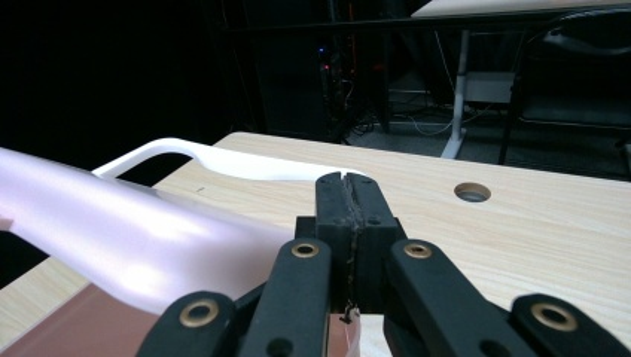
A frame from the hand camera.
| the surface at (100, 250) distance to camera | 8.9 cm |
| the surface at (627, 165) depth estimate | 141.6 cm |
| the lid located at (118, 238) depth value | 8.9 cm |
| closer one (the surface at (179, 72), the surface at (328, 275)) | the surface at (328, 275) |
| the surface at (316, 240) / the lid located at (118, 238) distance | 5.7 cm |
